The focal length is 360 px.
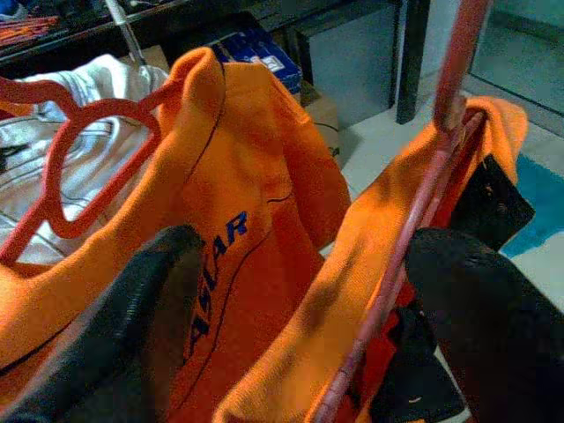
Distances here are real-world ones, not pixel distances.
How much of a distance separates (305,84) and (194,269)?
1.112 m

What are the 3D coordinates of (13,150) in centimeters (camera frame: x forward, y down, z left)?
(21.5, -3.6, 16.0)

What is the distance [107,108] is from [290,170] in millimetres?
219

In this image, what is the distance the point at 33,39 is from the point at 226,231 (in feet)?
2.677

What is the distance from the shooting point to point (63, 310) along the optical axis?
0.136 m

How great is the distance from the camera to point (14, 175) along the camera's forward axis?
8.34 inches

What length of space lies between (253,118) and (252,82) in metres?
0.026

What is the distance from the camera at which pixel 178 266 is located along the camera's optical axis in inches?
3.22

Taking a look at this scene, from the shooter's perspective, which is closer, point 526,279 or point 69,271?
point 526,279

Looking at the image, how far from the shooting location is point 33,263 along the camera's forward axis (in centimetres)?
14.8

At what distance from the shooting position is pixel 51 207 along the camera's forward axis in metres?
0.161

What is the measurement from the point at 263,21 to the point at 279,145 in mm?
959

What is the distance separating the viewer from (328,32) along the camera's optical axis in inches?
44.03

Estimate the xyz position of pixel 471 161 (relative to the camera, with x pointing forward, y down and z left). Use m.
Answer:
(0.158, -0.021, -0.086)

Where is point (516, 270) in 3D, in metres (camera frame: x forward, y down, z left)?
(0.073, 0.013, -0.050)

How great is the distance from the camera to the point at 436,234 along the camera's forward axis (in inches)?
3.61

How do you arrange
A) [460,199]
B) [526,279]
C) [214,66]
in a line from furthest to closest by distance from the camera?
1. [214,66]
2. [460,199]
3. [526,279]

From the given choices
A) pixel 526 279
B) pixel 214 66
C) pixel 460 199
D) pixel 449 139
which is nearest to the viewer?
pixel 526 279

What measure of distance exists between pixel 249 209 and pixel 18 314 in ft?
0.575

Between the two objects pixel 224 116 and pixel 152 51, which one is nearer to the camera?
pixel 224 116

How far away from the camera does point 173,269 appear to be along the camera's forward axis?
0.258ft

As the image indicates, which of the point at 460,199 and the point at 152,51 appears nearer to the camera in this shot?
the point at 460,199

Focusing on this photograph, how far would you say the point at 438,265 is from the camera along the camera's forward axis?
0.278 ft
